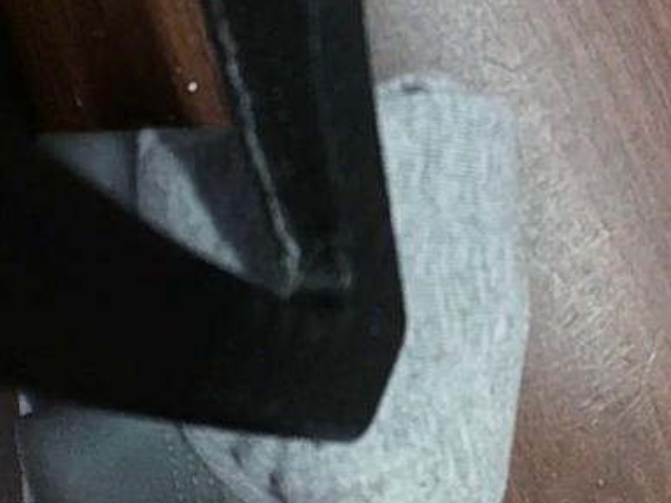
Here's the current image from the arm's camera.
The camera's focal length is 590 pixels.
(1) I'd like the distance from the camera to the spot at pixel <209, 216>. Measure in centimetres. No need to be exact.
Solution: approx. 7 cm
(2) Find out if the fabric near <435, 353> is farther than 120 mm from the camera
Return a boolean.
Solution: false
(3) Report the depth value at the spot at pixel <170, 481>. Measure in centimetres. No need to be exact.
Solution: approx. 9 cm
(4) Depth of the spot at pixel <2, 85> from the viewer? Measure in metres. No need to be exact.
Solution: approx. 0.10 m
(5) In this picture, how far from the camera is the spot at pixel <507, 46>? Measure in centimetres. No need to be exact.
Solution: approx. 10 cm
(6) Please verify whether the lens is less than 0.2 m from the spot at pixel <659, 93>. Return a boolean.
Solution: true
